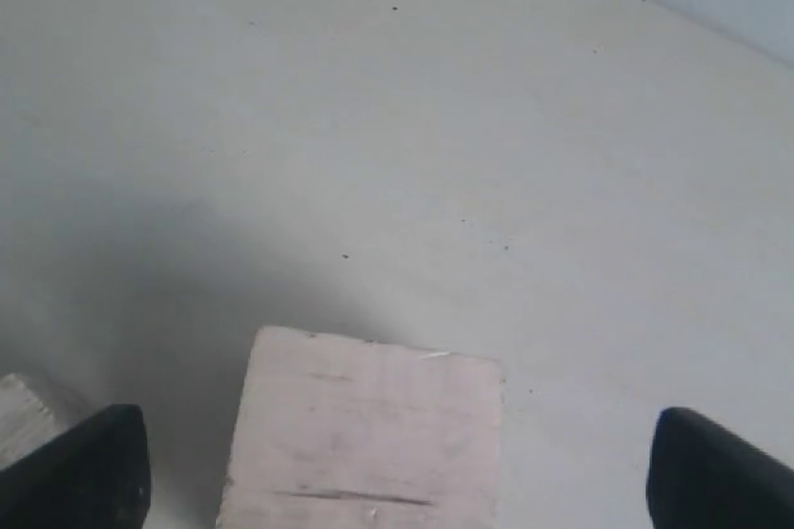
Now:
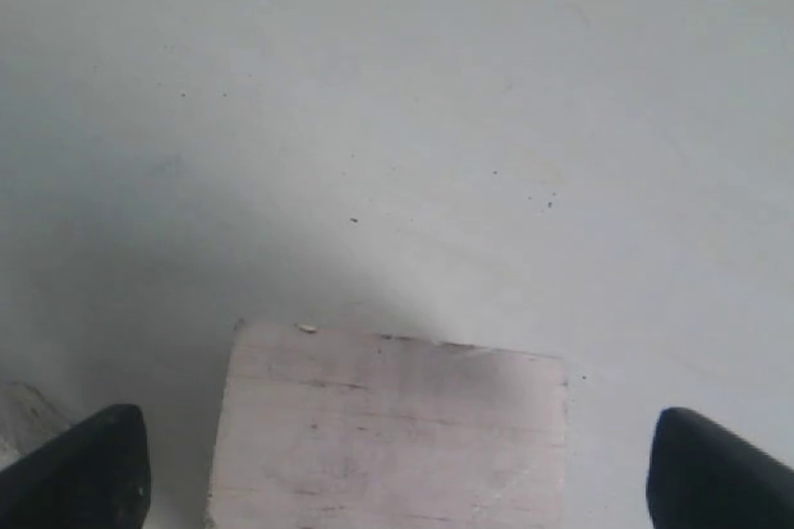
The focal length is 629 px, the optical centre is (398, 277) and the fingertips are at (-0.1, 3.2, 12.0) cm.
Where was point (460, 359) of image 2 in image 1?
[424, 359]
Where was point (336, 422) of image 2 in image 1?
[329, 406]
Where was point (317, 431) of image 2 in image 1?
[314, 412]
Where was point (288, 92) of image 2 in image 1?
[295, 152]
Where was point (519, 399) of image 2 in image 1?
[468, 391]
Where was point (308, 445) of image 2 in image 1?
[307, 423]
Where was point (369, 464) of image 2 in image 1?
[353, 439]
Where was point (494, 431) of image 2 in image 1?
[448, 415]
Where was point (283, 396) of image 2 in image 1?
[289, 385]
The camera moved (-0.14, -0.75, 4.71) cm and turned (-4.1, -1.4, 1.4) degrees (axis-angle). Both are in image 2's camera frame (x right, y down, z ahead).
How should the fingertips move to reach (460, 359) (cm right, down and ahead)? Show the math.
Same point in image 1: (424, 359)
Lens distortion: small
Corrected for the turn = (424, 359) rotated by (4.1, 1.4, -1.4) degrees = (441, 313)
Shift in y = 313 - 359 = -46 px
Pixels from centre = 313 - 277 = 36 px
Depth = (focal length * move down - pixels from centre * move ahead) / shift = (629 * (-0.75) - 36 * 4.71) / (-46) = (-471.75 - 169.56) / (-46) = -641.31 / (-46) = 13.9 cm
Right of the camera = (x - centre x) * depth / focal length = (460 - 398) * 13.9 / 629 = 1.4 cm
Down from the camera = (y - centre y) * depth / focal length = (359 - 277) * 13.9 / 629 = 1.8 cm
From the fingertips = (right, down, depth) - fingertips = (1.4, 1.8, 13.9) - (-0.1, 3.2, 12.0) = (1.5, -1.4, 1.9) cm
Between the fingers? no
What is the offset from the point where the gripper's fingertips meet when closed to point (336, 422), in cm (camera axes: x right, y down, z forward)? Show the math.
Same point in image 1: (329, 406)
Lens distortion: small
Corrected for the turn = (329, 406) rotated by (4.1, 1.4, -1.4) degrees = (348, 361)
Shift in y = 361 - 422 = -61 px
Pixels from centre = 361 - 277 = 84 px
Depth = (focal length * move down - pixels from centre * move ahead) / shift = (629 * (-0.75) - 84 * 4.71) / (-61) = (-471.75 - 395.64) / (-61) = -867.39 / (-61) = 14.2 cm
Right of the camera = (x - centre x) * depth / focal length = (336 - 398) * 14.2 / 629 = -1.4 cm
Down from the camera = (y - centre y) * depth / focal length = (422 - 277) * 14.2 / 629 = 3.3 cm
From the fingertips = (right, down, depth) - fingertips = (-1.4, 3.3, 14.2) - (-0.1, 3.2, 12.0) = (-1.3, 0.1, 2.2) cm
Between the fingers? no
